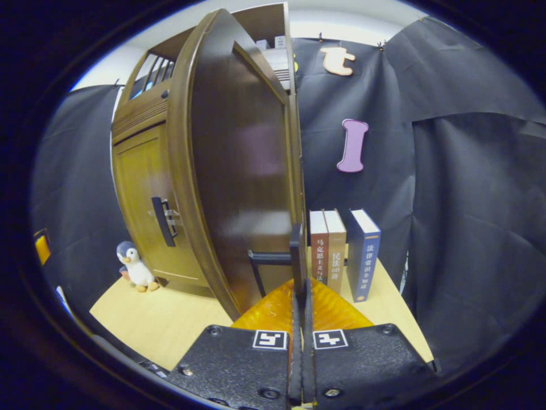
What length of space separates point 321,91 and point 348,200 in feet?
2.192

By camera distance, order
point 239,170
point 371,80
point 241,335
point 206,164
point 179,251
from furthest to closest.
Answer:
point 371,80, point 179,251, point 239,170, point 206,164, point 241,335

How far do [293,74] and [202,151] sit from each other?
31.7cm

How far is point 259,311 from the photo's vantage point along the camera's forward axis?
0.299 feet

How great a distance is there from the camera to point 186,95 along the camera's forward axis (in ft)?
0.238

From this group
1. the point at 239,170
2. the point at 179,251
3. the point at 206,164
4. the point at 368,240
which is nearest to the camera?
the point at 206,164

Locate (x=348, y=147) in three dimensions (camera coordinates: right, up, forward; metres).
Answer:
(0.361, 0.324, 0.798)

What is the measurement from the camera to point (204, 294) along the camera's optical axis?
21.86 inches

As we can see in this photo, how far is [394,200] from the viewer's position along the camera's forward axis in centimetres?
83.0

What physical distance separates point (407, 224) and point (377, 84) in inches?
36.21

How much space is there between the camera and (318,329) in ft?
0.222

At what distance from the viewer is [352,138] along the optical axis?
77.7cm

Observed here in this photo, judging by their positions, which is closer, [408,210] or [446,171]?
[446,171]

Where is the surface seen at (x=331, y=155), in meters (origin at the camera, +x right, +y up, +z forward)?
(0.279, 0.280, 0.827)

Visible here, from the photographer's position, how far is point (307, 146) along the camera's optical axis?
82.9 cm

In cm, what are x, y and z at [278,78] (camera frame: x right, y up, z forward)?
(-0.1, 27.6, 27.0)

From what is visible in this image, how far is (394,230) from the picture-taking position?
2.751 ft

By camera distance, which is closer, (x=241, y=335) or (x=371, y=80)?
(x=241, y=335)

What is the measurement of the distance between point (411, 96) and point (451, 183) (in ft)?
1.700

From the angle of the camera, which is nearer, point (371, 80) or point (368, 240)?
point (368, 240)

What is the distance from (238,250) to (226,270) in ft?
0.077

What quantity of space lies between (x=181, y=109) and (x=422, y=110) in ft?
2.968

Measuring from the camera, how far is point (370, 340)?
47 millimetres
